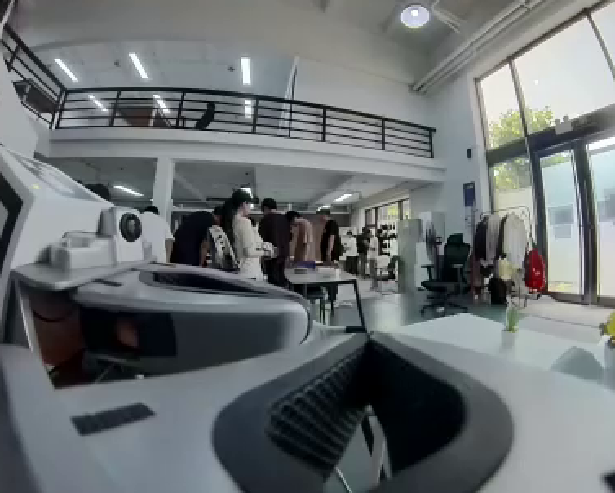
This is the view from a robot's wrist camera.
Q: I'd like the distance from the camera to the spot at x=509, y=103.
A: About 2.78m.
Q: Is the spot at x=415, y=317 more remote from the camera than the spot at x=341, y=121?
A: No.
Q: The spot at x=278, y=123 is how far from the spot at x=415, y=317?
A: Approximately 3.76m.
Q: Which one is closer to the lens, the spot at x=454, y=322 or the spot at x=232, y=44, in this image?
A: The spot at x=454, y=322 is the nearer one.
Q: Find the depth of the spot at x=278, y=123.
A: About 3.94m from the camera.
Q: distance camera the spot at x=367, y=201
A: Close to 5.91m.
Q: I need the actual distance from the spot at x=454, y=322 to the spot at x=509, y=103, not the on-screen one.
A: Close to 4.30m.
